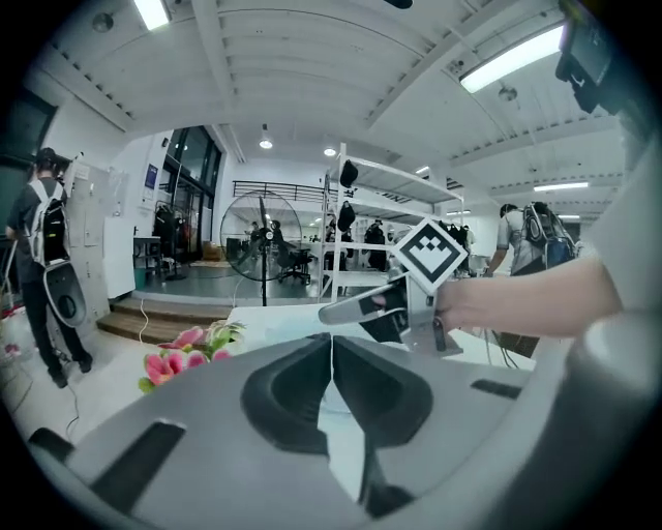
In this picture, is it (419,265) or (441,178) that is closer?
(419,265)

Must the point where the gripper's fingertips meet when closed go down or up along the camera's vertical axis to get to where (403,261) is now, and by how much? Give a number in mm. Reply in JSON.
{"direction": "up", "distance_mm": 54}

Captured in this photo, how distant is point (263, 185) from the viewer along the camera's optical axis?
651.2 cm

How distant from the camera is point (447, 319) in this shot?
0.520 ft

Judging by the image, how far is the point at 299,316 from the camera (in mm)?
524

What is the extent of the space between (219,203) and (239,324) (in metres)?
6.88

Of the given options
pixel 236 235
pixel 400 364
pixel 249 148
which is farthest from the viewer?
pixel 249 148

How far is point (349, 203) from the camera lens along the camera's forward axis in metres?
1.37

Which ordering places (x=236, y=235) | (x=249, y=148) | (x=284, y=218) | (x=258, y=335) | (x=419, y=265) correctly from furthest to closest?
(x=249, y=148) → (x=284, y=218) → (x=236, y=235) → (x=258, y=335) → (x=419, y=265)

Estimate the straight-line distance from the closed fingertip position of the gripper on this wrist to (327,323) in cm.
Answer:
10.0

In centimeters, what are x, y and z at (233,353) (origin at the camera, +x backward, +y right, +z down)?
(-26.7, -20.1, 19.1)

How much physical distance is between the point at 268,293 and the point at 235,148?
22.202ft

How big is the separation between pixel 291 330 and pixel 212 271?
3782mm

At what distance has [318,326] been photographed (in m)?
0.46

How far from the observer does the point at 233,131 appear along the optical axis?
13.194 ft

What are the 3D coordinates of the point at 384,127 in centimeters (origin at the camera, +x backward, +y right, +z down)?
(-191.6, 83.3, -207.1)

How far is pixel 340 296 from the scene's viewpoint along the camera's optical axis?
223.8cm

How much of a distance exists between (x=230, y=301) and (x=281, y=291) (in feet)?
2.44

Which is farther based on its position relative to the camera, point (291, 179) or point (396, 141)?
point (291, 179)

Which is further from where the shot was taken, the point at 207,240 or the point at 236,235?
the point at 207,240

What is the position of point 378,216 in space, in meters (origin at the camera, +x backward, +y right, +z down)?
(-2.105, 0.669, -0.629)

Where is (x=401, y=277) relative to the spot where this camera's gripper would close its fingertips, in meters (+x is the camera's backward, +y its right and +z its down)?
(-0.052, 0.070, -0.035)

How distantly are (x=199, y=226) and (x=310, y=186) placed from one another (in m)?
5.01

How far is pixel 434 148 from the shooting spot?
7.098 feet

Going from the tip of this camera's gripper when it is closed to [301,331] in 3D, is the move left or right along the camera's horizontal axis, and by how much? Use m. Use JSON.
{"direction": "left", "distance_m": 0.090}

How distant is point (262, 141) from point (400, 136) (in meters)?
5.54

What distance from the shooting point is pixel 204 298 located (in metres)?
1.63
